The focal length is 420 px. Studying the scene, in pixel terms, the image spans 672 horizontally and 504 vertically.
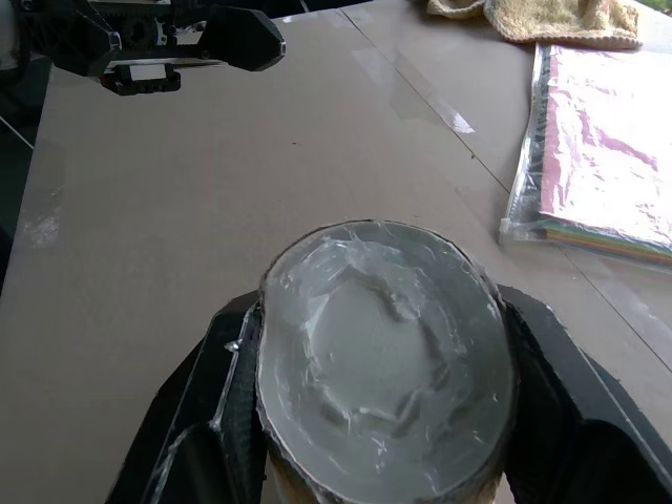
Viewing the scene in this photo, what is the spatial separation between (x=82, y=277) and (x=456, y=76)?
0.38 metres

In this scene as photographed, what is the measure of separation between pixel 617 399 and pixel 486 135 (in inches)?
13.06

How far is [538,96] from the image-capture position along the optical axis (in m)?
0.38

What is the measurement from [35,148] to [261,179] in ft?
0.76

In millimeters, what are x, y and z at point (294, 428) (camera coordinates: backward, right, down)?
(-70, -6, 30)

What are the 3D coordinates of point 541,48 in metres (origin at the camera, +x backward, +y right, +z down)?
(-0.423, 0.217, -0.209)

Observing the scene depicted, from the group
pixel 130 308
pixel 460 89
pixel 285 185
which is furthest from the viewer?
pixel 460 89

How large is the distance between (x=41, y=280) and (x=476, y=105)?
0.39m

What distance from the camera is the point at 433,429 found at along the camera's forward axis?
2.76 inches

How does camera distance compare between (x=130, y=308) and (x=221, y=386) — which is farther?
(x=130, y=308)

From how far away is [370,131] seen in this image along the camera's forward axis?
372 millimetres

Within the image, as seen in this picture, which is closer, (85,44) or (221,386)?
(221,386)

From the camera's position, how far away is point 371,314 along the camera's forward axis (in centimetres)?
8.4

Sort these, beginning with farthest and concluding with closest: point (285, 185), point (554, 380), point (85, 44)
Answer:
1. point (285, 185)
2. point (85, 44)
3. point (554, 380)

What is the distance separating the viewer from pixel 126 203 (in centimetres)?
33.1

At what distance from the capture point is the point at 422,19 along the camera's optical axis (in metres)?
0.50

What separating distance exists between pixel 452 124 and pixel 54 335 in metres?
0.35

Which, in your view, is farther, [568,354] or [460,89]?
[460,89]

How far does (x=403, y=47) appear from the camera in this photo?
0.47 m

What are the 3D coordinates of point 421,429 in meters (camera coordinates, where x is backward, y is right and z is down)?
(-0.070, 0.015, 0.031)

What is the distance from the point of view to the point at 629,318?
0.24 m

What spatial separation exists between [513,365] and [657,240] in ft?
0.85

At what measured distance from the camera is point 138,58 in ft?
0.63
